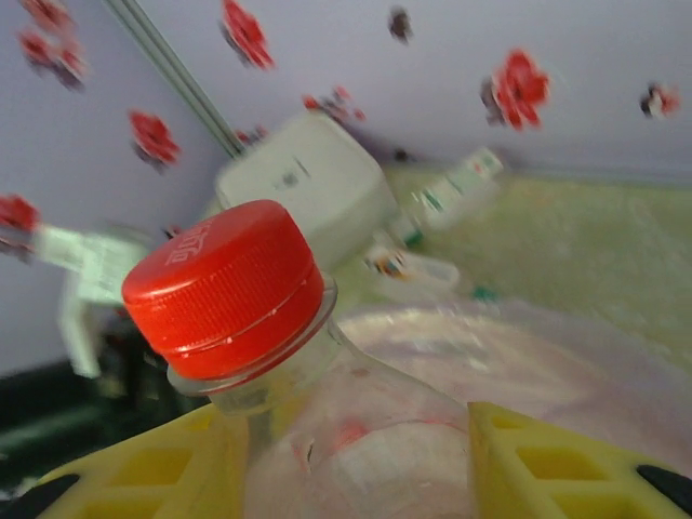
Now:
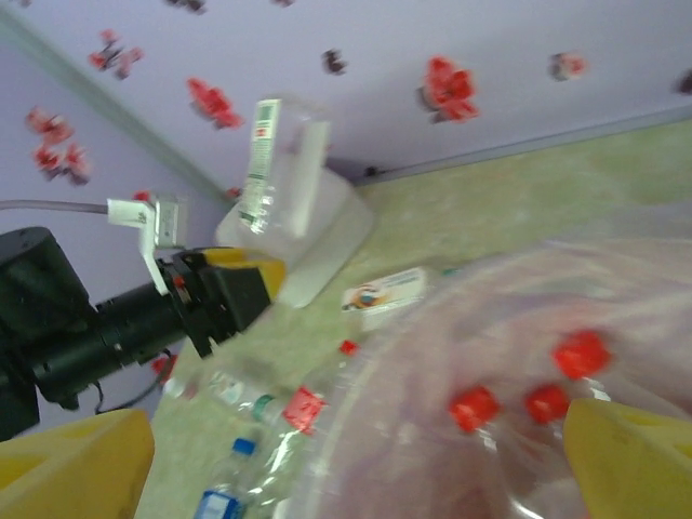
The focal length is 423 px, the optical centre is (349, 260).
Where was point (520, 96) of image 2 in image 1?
[594, 120]
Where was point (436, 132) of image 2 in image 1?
[488, 133]
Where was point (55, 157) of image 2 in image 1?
[45, 46]
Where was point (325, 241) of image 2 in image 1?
[342, 223]
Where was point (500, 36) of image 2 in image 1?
[601, 47]
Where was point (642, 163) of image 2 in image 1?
out of view
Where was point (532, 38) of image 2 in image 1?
[637, 59]
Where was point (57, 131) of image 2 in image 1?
[54, 15]
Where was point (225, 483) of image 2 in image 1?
hidden
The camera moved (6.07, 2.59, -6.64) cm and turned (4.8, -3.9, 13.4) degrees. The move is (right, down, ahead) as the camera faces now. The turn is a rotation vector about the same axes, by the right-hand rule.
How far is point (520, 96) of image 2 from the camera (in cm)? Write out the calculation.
Match in image 1: (594, 120)
Lens distortion: small
With the camera's turn undone = (594, 120) rotated by (-4.8, 3.9, -13.4) degrees = (590, 97)
Shift in x = 590 - 520 = 70 px
Pixels from centre = 590 - 349 = 241 px
Depth = (focal length × move right - pixels from centre × move ahead) / shift = (423 × 6.07 - 241 × (-6.64)) / 70 = (2567.61 - (-1600.24)) / 70 = 4167.85 / 70 = 59.5 cm
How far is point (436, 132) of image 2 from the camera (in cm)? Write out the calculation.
Match in image 1: (488, 133)
Lens distortion: small
With the camera's turn undone = (488, 133) rotated by (-4.8, 3.9, -13.4) degrees = (487, 136)
Shift in x = 487 - 436 = 51 px
Pixels from centre = 487 - 349 = 138 px
Depth = (focal length × move right - pixels from centre × move ahead) / shift = (423 × 6.07 - 138 × (-6.64)) / 51 = (2567.61 - (-916.32)) / 51 = 3483.93 / 51 = 68.3 cm
